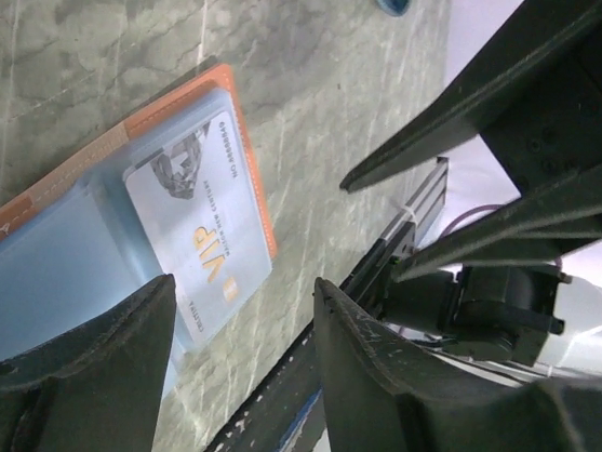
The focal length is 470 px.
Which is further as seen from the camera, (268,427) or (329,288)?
(268,427)

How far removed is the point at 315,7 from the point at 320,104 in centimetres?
5.5

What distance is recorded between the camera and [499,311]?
1.260 ft

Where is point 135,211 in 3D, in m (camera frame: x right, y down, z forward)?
(-0.056, -0.005, 0.154)

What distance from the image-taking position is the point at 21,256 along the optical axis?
12.1 cm

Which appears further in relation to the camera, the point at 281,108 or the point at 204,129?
the point at 281,108

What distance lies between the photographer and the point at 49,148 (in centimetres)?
13.4

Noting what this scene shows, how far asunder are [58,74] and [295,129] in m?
0.15

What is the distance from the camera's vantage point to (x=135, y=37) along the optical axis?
15.6 centimetres

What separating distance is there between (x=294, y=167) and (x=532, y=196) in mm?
148

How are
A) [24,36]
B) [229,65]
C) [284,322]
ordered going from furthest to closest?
[284,322] → [229,65] → [24,36]

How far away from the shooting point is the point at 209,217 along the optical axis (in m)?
0.18

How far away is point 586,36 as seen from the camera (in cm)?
16.1

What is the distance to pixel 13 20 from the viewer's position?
118mm

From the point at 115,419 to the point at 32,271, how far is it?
5.9 centimetres

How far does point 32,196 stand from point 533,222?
152 mm

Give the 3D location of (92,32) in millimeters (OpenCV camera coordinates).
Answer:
(-65, -60, 140)

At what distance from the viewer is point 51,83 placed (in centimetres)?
13.1

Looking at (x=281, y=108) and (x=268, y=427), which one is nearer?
(x=281, y=108)

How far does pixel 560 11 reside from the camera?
5.92 inches

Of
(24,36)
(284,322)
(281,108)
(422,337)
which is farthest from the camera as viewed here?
(422,337)

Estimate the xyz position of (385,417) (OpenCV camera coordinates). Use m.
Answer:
(0.012, 0.027, 0.067)

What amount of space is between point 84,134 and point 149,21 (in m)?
0.05
